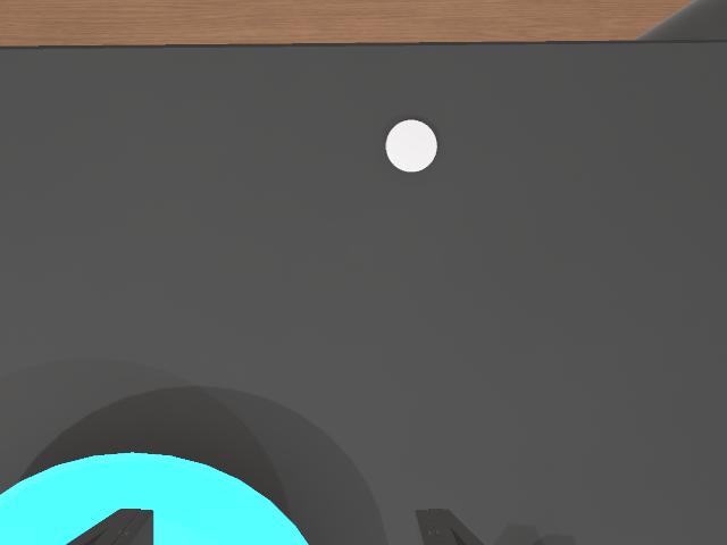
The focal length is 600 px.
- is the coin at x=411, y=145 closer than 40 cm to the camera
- Yes
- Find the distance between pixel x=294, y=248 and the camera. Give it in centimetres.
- Somewhere near 24.0 cm.
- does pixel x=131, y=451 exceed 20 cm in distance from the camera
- Yes
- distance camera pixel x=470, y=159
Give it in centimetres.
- Somewhere near 24.5 cm.
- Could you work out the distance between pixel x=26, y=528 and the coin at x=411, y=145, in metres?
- Approximately 0.207 m.
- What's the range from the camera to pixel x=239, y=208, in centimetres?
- Somewhere near 23.8 cm.
